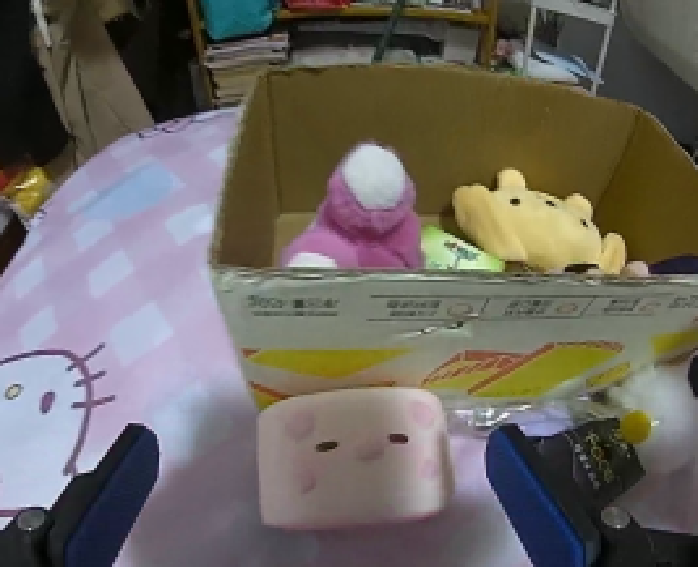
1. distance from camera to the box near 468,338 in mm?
141 mm
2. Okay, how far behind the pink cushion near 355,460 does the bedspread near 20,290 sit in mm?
134 mm
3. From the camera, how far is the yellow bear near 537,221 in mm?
227 mm
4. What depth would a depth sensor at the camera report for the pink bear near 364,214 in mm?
134 mm
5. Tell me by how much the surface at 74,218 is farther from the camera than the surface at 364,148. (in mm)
195 mm
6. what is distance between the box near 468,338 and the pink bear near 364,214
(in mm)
55 mm
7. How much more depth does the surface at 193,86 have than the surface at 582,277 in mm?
823 mm
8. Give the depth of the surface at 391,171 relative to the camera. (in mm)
131 mm
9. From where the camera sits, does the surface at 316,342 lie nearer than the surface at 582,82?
yes
